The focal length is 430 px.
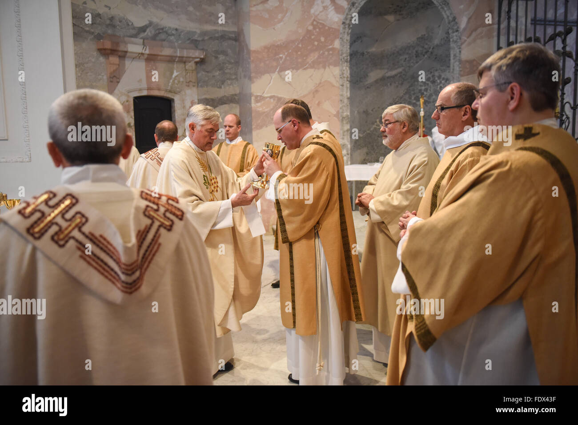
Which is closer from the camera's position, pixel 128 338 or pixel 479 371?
pixel 128 338

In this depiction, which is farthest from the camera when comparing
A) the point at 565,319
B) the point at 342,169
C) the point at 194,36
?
the point at 194,36

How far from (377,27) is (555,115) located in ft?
28.9

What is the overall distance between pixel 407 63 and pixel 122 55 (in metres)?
5.96

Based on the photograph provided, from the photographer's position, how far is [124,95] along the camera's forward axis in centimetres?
821

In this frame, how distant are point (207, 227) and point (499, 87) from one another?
2232 mm

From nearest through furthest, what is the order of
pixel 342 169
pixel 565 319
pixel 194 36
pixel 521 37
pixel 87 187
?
pixel 87 187, pixel 565 319, pixel 342 169, pixel 521 37, pixel 194 36

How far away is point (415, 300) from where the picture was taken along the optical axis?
1.65m

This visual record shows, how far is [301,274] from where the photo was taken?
3.08 metres

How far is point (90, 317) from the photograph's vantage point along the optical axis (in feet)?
4.17

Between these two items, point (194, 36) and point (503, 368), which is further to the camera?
point (194, 36)

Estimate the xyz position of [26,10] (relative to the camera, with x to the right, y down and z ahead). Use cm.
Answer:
(-205, -158, 337)

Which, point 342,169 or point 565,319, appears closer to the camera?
point 565,319

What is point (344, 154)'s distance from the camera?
8094 mm

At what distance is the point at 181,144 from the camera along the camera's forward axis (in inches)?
134

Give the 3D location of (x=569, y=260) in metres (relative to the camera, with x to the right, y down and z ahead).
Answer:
(0.99, 0.17, 1.52)

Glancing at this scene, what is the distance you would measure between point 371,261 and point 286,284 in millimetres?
947

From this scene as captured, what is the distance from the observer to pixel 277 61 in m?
8.16

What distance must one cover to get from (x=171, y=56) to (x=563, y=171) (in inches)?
326

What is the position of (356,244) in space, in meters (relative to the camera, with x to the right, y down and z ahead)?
(0.49, 0.24, 3.16)

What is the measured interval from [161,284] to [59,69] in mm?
2944

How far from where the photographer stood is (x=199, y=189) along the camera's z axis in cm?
332

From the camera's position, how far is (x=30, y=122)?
3467 mm
